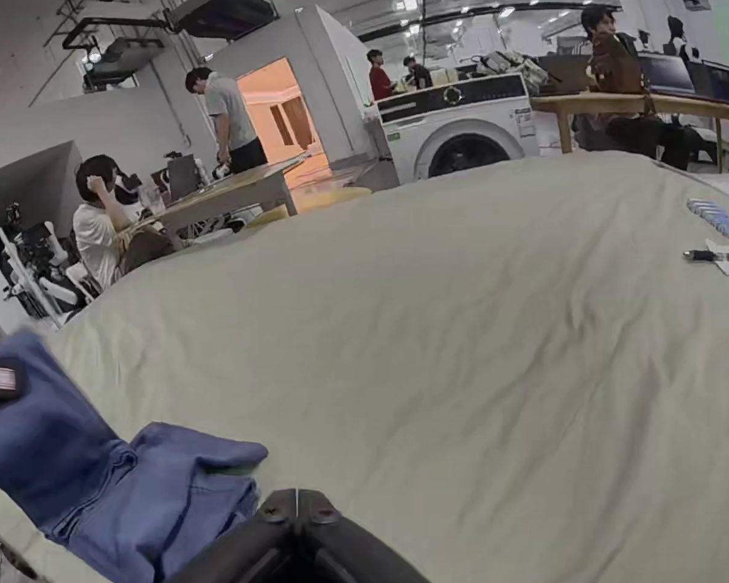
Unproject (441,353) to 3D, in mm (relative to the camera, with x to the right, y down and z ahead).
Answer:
(74, 57, 323)

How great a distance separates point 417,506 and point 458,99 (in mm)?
1341

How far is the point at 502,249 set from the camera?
1.565ft

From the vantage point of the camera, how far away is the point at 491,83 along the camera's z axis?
1.128m

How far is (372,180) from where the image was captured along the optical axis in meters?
4.497

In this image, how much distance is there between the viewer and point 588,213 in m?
0.519

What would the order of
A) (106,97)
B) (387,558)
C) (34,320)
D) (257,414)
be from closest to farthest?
(387,558), (257,414), (34,320), (106,97)

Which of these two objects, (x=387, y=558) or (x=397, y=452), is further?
(x=397, y=452)

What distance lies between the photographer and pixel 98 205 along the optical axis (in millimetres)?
1521

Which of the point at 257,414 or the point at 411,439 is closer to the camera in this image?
the point at 411,439

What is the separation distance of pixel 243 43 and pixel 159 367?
6761mm

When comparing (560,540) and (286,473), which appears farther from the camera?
(286,473)

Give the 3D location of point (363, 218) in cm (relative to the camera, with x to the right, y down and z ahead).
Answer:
(0.1, -17.5, 82.8)

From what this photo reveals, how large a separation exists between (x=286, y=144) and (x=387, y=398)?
6.706m

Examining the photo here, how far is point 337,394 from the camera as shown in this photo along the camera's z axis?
31.1 centimetres

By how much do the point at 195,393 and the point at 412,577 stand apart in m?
0.375

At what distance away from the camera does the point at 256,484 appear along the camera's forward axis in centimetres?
23.2

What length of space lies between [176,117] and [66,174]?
225.6 cm

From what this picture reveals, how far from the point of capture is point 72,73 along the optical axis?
3.639 m

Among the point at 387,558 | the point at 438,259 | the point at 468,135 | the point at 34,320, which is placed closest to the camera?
the point at 387,558

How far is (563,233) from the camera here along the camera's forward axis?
0.477 metres

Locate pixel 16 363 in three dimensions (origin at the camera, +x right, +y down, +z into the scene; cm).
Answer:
(-26.8, 4.6, 16.9)

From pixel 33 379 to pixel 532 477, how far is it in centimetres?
38.1
